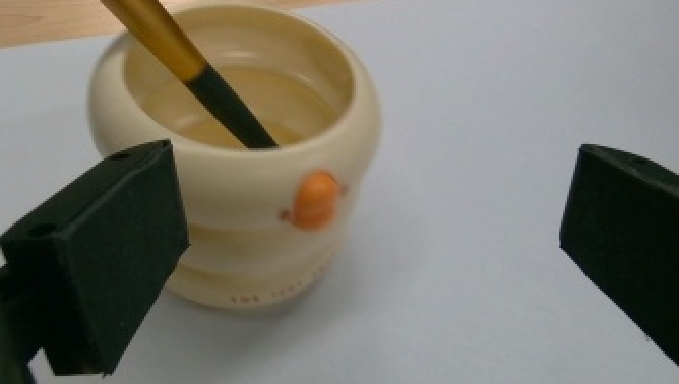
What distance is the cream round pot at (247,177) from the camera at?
~131 millimetres
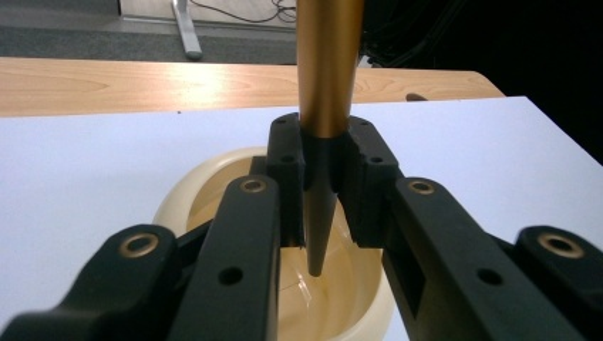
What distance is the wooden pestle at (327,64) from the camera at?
~80 millimetres
